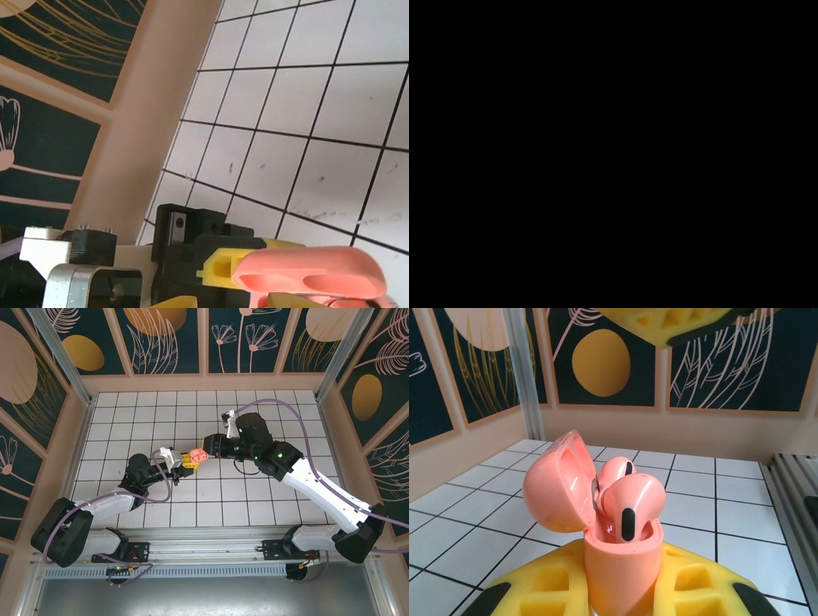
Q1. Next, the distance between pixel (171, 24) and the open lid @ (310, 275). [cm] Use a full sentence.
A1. distance from pixel (171, 24) to the open lid @ (310, 275) is roughly 70.5 cm

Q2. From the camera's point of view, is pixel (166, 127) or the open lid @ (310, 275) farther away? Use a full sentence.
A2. Of the open lid @ (310, 275) and pixel (166, 127), the one with the larger depth is pixel (166, 127).

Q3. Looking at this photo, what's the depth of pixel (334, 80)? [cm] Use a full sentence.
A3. The distance between the lens and pixel (334, 80) is 46.8 cm.

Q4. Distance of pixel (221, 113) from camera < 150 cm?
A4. Yes

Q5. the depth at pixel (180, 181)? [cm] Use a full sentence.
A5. Along the camera's viewing axis, pixel (180, 181) is 65.0 cm out.

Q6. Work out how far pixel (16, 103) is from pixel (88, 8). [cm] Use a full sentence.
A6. The real-world distance between pixel (16, 103) and pixel (88, 8) is approximately 20.6 cm.

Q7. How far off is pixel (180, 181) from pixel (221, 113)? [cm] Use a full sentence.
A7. The direct distance between pixel (221, 113) and pixel (180, 181) works out to 13.9 cm.

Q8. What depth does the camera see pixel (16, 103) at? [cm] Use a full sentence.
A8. Seen from the camera, pixel (16, 103) lies at a depth of 61.9 cm.

